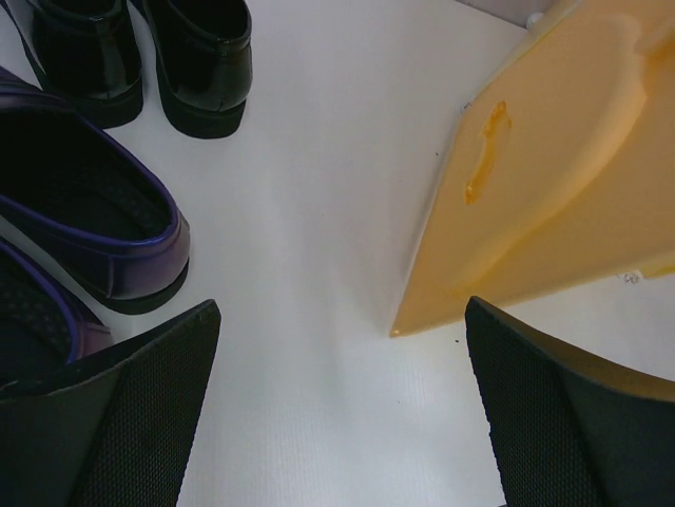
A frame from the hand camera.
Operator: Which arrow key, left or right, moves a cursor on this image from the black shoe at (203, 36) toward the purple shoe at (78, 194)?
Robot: left
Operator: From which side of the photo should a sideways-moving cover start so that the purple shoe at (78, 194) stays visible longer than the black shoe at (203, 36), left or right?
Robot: right
